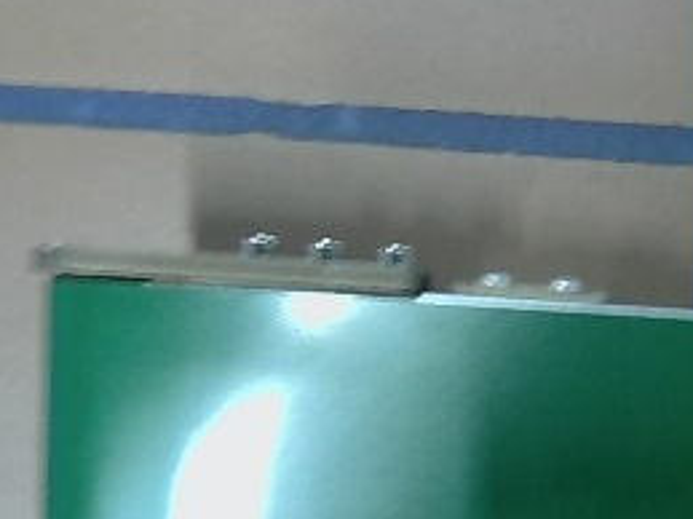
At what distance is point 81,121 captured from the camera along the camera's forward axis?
346 mm

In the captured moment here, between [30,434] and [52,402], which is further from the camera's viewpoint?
[30,434]

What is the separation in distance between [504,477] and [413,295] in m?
0.04

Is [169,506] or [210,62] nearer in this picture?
[169,506]

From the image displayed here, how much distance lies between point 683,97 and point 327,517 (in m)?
0.14

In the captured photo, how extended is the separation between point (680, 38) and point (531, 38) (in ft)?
0.13

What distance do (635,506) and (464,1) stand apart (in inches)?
5.71

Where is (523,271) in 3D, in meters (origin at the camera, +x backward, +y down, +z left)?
(-0.323, 0.003, -0.046)

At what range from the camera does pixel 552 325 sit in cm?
25.4

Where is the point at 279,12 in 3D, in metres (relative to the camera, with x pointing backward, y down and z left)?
(-0.338, -0.063, 0.016)

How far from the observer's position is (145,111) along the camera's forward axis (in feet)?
1.12

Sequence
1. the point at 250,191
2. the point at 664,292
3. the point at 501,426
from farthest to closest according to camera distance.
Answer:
the point at 250,191 > the point at 664,292 > the point at 501,426

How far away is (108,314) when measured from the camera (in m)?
0.27

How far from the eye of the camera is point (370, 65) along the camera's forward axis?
0.33 meters

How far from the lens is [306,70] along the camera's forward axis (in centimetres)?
33.6

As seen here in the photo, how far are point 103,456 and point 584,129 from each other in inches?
5.71

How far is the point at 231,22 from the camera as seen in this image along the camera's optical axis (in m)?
0.34

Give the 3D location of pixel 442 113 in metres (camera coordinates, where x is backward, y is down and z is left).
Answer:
(-0.329, -0.038, -0.025)

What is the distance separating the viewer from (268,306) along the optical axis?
0.26 meters

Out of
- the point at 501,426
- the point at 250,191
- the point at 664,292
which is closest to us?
the point at 501,426

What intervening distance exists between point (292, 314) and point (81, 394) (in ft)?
0.16

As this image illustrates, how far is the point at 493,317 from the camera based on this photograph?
0.840ft

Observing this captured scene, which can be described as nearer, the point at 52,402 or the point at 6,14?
the point at 52,402
